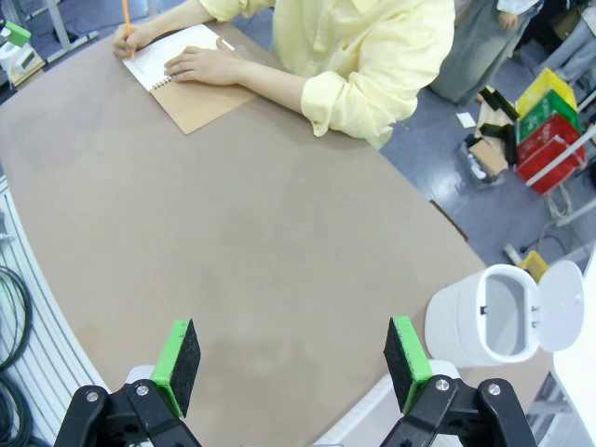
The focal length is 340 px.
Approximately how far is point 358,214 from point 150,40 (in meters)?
0.569

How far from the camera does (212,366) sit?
1.392 feet

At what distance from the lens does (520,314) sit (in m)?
0.425

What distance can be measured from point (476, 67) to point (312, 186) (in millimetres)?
1808

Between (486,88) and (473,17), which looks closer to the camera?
(473,17)

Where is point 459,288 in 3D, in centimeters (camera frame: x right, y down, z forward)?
(22.4, 7.9, 43.4)

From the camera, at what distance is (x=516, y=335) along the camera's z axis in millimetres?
422

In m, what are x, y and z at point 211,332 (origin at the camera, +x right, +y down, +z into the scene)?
(-0.120, 0.138, 0.441)

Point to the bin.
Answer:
(485, 326)

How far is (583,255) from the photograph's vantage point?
4.062ft

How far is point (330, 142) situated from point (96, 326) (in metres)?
0.491

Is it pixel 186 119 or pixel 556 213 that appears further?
pixel 556 213

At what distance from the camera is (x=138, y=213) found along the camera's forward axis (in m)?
0.486

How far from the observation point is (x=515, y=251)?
163.2 cm

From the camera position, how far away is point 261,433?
40.0 cm

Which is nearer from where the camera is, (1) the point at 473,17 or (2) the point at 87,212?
(2) the point at 87,212

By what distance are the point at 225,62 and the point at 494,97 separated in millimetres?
2374

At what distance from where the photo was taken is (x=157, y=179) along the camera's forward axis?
51.3cm
